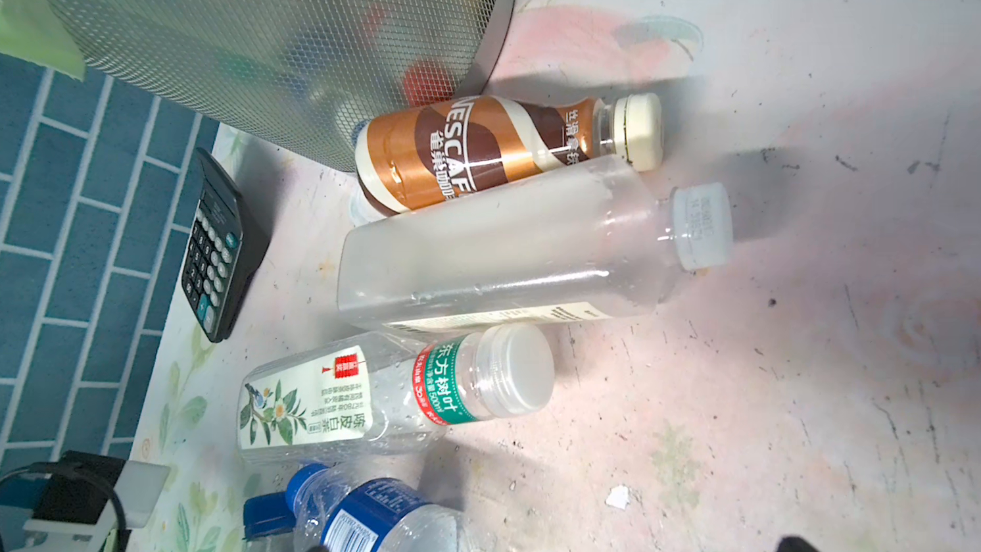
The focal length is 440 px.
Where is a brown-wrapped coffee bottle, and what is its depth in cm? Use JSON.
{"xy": [482, 149], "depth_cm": 21.9}
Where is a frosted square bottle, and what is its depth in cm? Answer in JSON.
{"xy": [508, 247], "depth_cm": 19.4}
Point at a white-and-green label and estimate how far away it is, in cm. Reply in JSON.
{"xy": [372, 396], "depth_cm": 21.9}
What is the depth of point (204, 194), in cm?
45.0
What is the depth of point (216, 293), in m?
0.414
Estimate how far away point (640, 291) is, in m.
0.179
